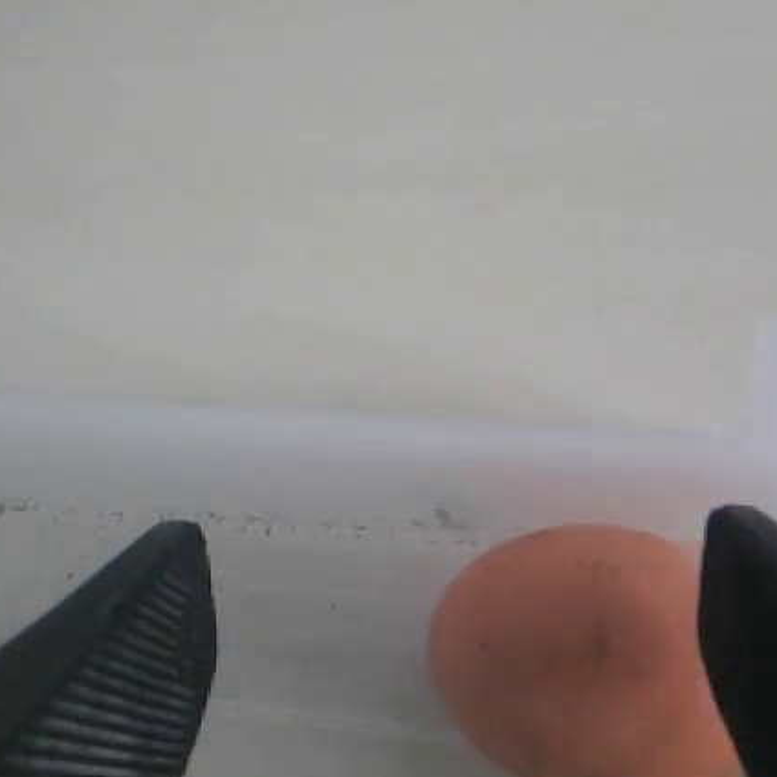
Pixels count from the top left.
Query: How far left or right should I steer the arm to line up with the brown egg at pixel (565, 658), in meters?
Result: Right 0.018 m
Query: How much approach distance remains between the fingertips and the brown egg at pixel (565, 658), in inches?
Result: Roughly 0.7 in
